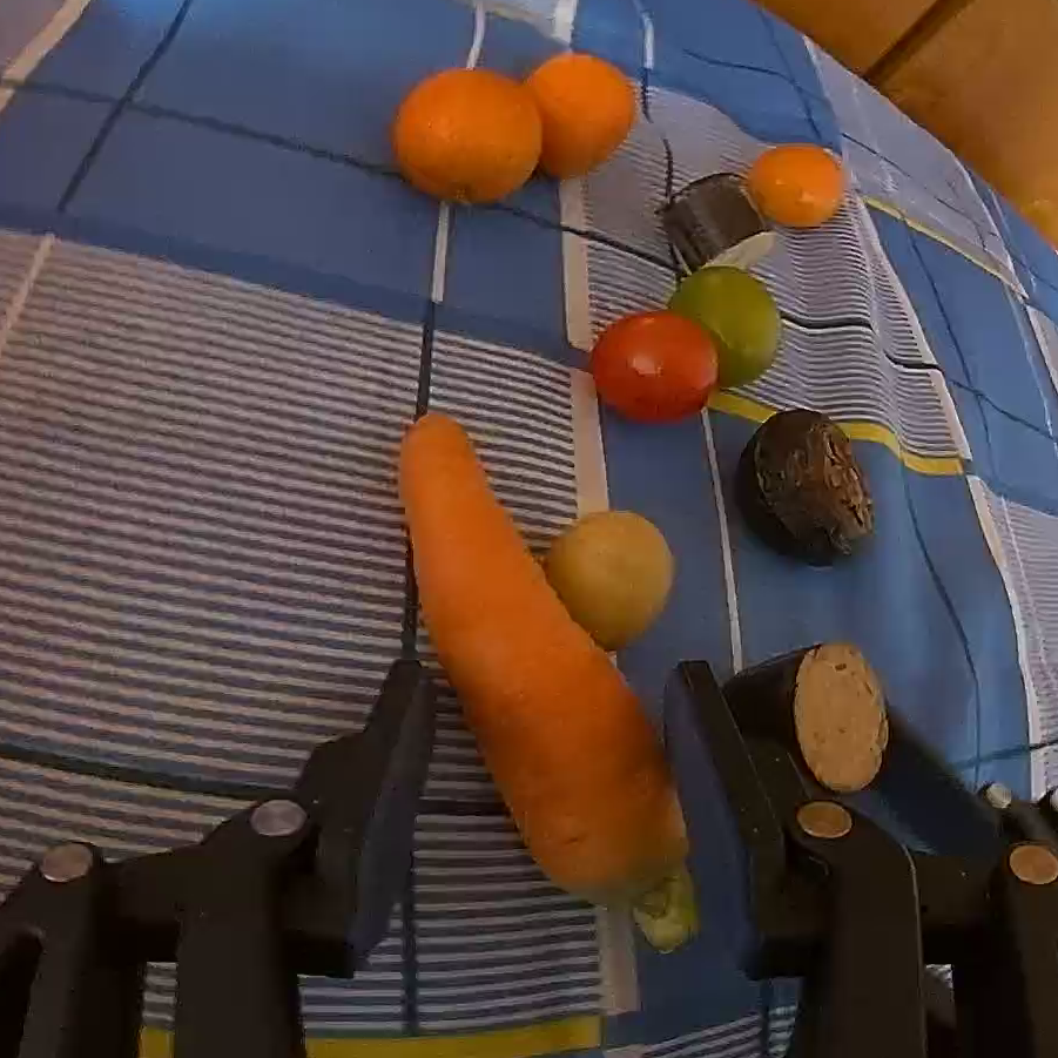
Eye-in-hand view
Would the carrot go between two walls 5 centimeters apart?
yes
